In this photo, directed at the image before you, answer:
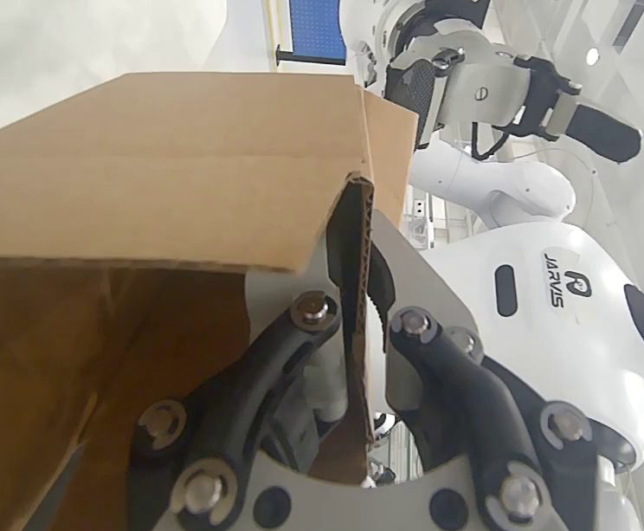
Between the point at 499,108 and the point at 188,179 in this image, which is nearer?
the point at 188,179

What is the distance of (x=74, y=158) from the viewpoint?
9.4cm

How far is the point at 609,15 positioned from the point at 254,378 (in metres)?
7.005

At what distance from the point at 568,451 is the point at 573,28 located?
24.191ft

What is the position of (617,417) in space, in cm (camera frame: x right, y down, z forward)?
(30.6, 16.0, 41.2)

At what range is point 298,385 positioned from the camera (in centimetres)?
9.2

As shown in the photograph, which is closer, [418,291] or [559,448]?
[559,448]

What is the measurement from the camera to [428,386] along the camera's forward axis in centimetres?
8.3

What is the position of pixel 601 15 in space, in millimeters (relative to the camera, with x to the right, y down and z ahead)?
(3869, -3452, 4939)

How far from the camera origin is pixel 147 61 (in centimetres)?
47.1

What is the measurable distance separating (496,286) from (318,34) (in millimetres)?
3238

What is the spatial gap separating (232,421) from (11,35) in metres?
0.345

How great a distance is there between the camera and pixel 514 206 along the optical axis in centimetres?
62.6

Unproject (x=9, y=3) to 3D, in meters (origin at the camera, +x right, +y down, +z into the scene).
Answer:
(-0.217, -0.179, 0.274)

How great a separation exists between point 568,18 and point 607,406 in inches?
277.02

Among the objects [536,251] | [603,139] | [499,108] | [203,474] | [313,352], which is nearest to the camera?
[203,474]

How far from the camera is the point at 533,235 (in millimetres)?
505

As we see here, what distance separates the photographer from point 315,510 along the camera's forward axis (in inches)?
2.43

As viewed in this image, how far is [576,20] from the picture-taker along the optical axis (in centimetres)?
529.5

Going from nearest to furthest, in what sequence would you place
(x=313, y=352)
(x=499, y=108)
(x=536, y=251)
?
(x=313, y=352), (x=499, y=108), (x=536, y=251)

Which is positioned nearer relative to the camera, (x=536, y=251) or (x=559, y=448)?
(x=559, y=448)

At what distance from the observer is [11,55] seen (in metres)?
0.286

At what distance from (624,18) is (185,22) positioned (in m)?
6.442
